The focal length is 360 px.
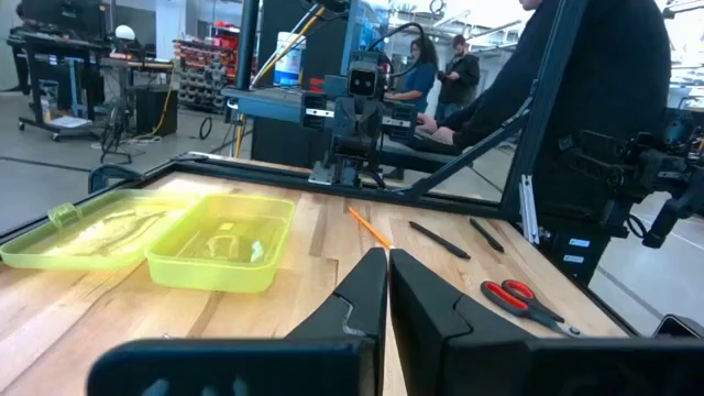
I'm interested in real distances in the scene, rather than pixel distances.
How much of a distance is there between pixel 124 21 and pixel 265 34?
316.4cm

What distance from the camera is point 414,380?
3.04 inches

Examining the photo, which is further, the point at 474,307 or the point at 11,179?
the point at 11,179

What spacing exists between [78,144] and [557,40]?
9.964 feet

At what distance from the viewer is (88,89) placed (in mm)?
3007

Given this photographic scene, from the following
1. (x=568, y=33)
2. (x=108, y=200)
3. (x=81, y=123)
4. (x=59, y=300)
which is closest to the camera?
(x=59, y=300)

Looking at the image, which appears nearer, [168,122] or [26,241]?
[26,241]

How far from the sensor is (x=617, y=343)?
3.5cm

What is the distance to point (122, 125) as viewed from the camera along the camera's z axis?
292.6 cm

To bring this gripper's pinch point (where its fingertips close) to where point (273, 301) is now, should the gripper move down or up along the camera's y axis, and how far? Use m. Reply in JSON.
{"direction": "down", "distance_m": 0.080}

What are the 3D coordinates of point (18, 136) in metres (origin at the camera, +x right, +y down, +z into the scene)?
(-2.377, -0.454, 2.488)

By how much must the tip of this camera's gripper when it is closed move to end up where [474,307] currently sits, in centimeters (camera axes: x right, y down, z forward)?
(1.3, 0.1, -4.1)

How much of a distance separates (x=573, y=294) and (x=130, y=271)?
0.534 metres

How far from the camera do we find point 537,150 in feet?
2.240

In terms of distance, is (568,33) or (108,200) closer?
(108,200)

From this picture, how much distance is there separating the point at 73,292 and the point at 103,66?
347.5cm

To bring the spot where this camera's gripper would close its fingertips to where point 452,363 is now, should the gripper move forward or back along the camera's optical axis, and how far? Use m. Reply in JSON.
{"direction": "back", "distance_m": 0.054}

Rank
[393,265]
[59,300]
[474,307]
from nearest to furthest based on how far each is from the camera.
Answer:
[474,307] < [393,265] < [59,300]

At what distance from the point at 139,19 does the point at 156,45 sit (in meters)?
0.270

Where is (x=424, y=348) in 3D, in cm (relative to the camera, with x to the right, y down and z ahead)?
(1.4, 2.9, 6.9)

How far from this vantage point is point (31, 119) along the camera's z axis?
110.86 inches

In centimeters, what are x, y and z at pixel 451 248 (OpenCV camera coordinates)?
(14.3, 6.9, 52.6)

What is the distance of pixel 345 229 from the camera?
1.672ft

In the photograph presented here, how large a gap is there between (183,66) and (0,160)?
202.5 centimetres

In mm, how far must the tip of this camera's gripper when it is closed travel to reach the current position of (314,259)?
327

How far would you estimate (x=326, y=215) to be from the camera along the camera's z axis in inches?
21.18

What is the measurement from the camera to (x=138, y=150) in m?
2.579
